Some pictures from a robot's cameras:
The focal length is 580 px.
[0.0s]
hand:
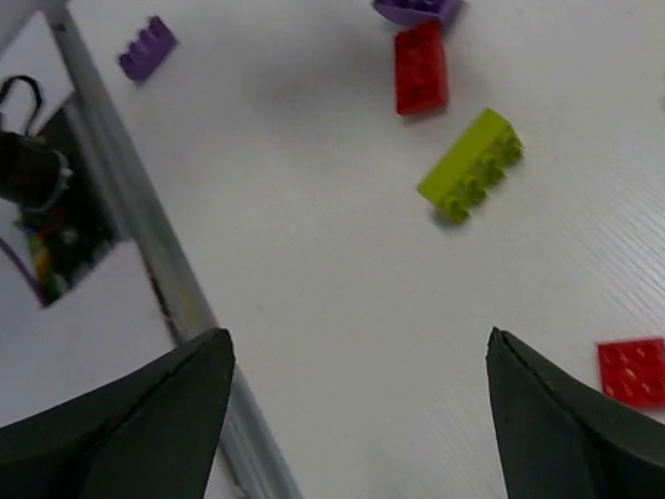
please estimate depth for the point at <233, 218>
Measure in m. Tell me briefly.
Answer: 0.467 metres or so.
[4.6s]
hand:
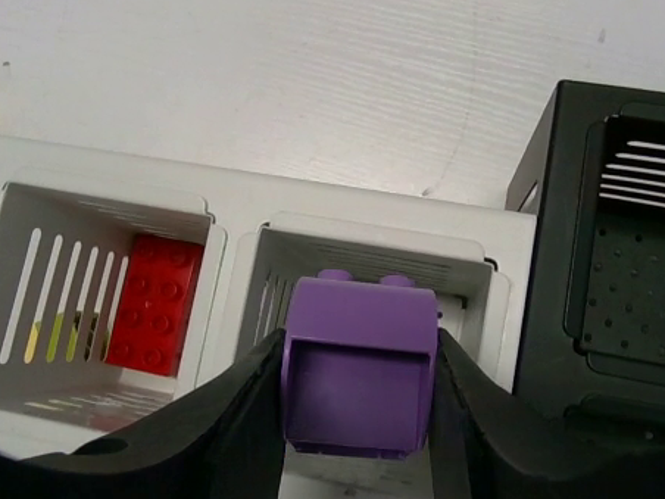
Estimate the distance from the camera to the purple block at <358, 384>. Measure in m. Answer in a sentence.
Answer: The camera is 0.127 metres from the purple block at <358, 384>.
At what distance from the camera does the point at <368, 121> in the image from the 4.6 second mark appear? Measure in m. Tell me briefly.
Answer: Close to 0.326 metres.
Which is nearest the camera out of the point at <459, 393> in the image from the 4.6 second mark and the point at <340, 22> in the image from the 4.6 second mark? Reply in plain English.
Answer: the point at <459, 393> in the image from the 4.6 second mark
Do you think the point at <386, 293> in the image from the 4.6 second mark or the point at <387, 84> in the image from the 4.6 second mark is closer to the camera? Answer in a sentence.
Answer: The closer one is the point at <386, 293> in the image from the 4.6 second mark.
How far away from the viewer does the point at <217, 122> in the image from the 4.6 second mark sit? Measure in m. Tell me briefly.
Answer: Approximately 0.341 metres.
